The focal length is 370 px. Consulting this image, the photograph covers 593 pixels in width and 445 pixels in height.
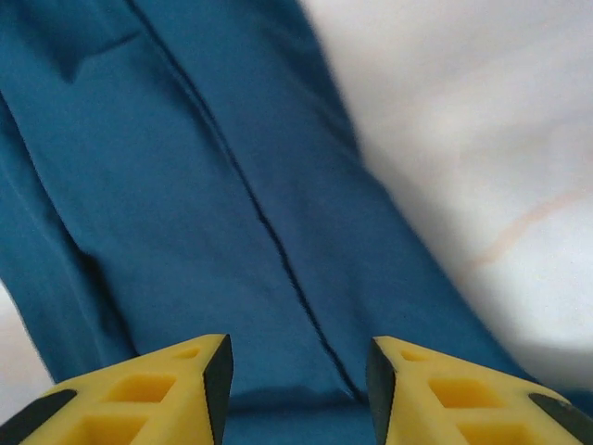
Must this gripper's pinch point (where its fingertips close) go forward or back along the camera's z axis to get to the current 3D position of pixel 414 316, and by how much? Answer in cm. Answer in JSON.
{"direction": "forward", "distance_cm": 5.4}

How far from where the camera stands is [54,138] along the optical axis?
225mm

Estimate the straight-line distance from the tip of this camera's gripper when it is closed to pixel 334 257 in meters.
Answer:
0.071

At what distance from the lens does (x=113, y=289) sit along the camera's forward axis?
232mm

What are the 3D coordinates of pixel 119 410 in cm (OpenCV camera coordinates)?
(-2.8, 3.0, 5.8)

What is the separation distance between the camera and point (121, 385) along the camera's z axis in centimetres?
6.8

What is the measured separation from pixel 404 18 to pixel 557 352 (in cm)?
13.5

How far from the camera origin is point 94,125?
21.2cm

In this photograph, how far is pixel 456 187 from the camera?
13.7 centimetres

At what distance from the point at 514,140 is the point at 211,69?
0.436 feet

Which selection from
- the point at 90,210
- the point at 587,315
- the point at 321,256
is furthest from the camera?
the point at 90,210

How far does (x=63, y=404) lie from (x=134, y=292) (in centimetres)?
17.6

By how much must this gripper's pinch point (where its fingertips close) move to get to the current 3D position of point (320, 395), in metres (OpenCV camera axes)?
(0.011, 0.050, 0.081)

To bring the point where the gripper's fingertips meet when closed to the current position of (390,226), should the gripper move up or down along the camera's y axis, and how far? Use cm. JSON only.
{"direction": "up", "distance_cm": 3.2}

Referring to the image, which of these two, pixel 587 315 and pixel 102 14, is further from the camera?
pixel 102 14

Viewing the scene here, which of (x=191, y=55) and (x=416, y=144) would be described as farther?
(x=191, y=55)

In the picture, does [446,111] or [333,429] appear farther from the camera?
[333,429]

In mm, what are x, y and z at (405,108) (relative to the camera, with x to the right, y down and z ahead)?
(43, -44, 141)

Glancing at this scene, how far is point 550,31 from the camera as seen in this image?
117mm

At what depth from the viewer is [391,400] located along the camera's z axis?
7.4 cm

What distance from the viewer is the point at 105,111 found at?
20.7cm

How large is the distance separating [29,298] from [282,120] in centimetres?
25.3

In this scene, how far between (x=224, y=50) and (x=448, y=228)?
0.127 m

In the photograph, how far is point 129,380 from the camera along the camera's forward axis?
0.070 meters

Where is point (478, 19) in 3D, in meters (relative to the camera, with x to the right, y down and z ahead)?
(0.064, -0.071, 0.126)

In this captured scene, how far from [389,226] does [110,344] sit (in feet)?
0.624

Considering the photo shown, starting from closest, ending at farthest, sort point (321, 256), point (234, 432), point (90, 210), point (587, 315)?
point (587, 315) < point (321, 256) < point (234, 432) < point (90, 210)
